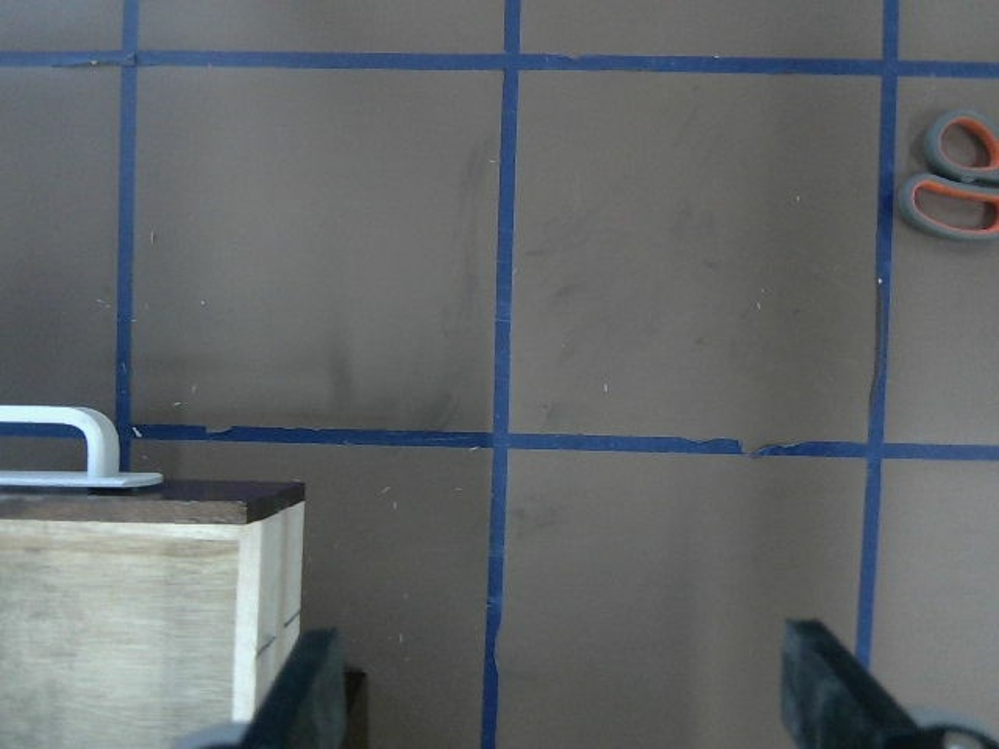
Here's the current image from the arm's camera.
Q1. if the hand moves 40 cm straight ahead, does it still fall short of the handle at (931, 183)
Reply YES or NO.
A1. NO

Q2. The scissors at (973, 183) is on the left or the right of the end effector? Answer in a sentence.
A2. In the photo, the scissors at (973, 183) is found to the right of the gripper.

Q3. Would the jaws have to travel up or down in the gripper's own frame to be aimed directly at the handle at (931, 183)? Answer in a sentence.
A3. To aim directly at the handle at (931, 183), the end effector must shift, in its own frame, up.

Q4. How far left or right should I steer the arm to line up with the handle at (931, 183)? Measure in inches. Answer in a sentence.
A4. The side offset from the fingertips to the handle at (931, 183) works out to 9.7 in to the right.

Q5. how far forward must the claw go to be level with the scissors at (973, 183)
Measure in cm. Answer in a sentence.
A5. Looking down the gripper's axis, the fingertips are behind the scissors at (973, 183) by 30.2 cm.

